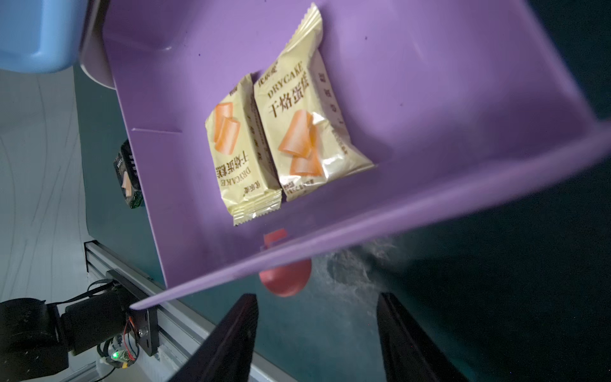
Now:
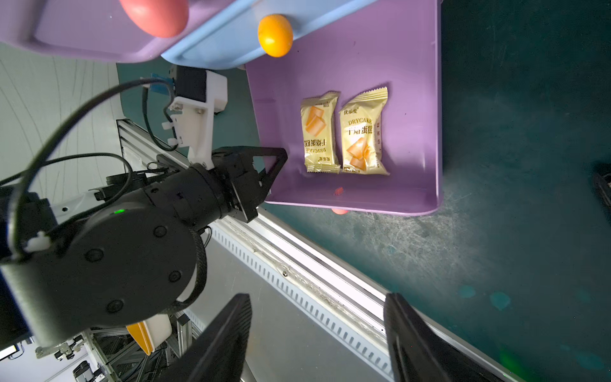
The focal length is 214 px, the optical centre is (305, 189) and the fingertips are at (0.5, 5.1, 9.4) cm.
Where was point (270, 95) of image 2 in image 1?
[167, 122]
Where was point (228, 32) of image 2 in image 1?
out of view
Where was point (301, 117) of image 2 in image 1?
[206, 131]
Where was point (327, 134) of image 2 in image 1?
[246, 139]
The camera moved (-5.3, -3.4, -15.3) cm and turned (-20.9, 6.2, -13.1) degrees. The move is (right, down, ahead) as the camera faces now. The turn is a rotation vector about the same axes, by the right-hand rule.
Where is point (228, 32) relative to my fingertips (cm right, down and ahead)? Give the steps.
Same point in image 1: out of view, so can't triangulate
Estimated depth ≈ 14.2 cm
Right of the camera ≈ -5.2 cm
Down from the camera ≈ -9.7 cm
From the fingertips = (right, down, depth) − fingertips = (-5.2, -9.7, 14.2) − (0.5, 5.1, 9.4) = (-5.7, -14.8, 4.8) cm
Between the fingers? no
